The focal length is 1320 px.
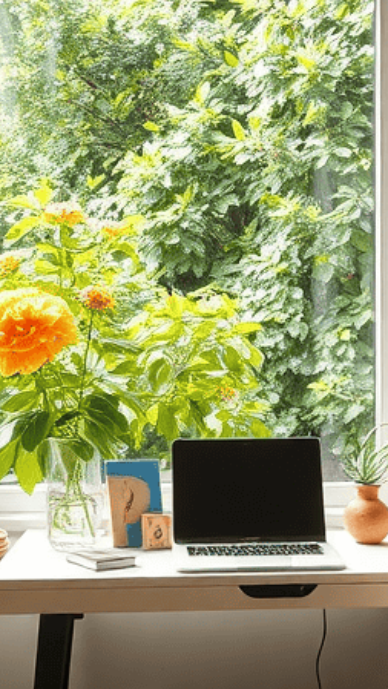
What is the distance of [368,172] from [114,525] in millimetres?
1105

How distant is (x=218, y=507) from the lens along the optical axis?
289cm

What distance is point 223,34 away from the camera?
3.22m

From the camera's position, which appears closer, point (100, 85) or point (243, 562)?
point (243, 562)

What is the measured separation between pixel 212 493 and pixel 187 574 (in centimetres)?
35

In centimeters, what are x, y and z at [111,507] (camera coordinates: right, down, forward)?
(-18, 35, 284)

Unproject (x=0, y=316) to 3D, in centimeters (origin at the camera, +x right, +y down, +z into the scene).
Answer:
(-39, -6, 268)

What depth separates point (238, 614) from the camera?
3.07 meters

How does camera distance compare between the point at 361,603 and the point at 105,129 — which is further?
the point at 105,129

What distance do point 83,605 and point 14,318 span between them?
1.92ft

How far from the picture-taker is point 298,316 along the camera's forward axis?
3.25m

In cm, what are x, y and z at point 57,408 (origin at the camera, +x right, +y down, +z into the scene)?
(-29, 14, 285)

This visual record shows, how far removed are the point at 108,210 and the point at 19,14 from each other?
52cm

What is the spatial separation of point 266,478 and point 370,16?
47.1 inches

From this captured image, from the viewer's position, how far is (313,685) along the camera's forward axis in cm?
309

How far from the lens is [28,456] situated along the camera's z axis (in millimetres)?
2932

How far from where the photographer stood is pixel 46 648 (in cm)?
262

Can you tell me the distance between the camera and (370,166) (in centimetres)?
327

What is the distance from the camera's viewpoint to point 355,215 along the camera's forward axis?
326 cm

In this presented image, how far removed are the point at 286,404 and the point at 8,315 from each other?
33.4 inches
